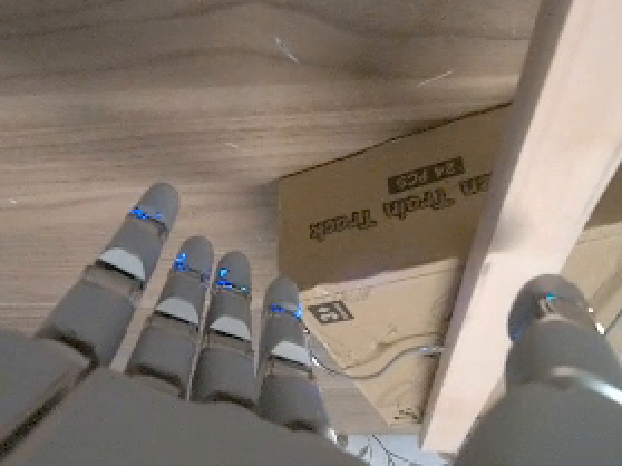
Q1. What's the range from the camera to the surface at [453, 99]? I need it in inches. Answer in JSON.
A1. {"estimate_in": 8.9}

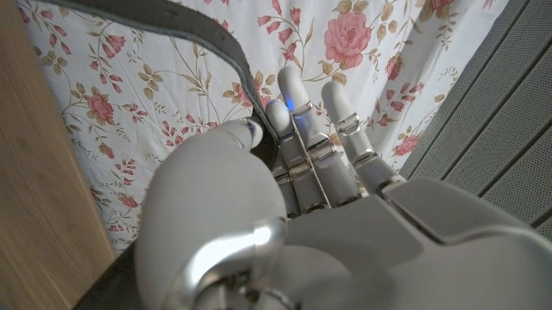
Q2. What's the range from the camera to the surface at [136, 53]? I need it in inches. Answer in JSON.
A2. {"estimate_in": 15.4}

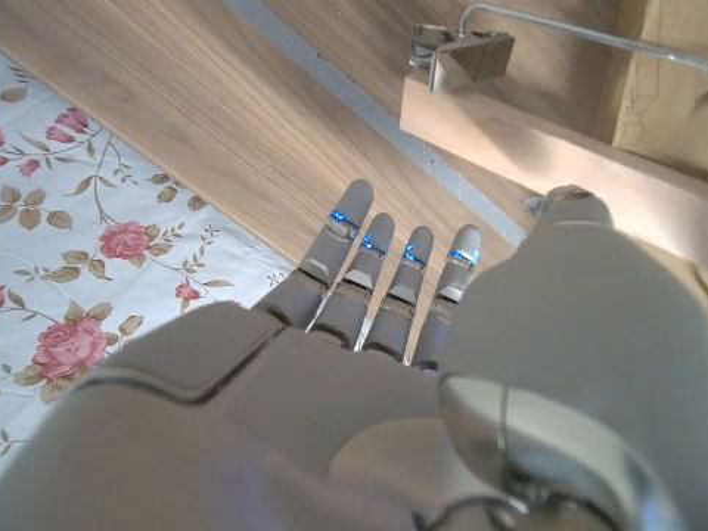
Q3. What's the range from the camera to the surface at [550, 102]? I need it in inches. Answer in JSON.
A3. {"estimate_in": 7.6}

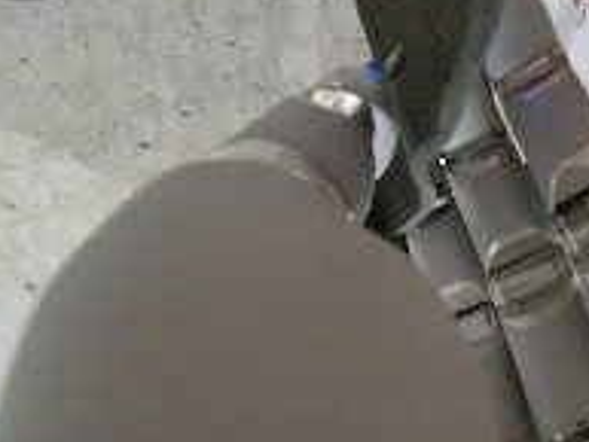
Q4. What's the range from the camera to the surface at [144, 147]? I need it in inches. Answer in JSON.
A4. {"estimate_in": 32.7}

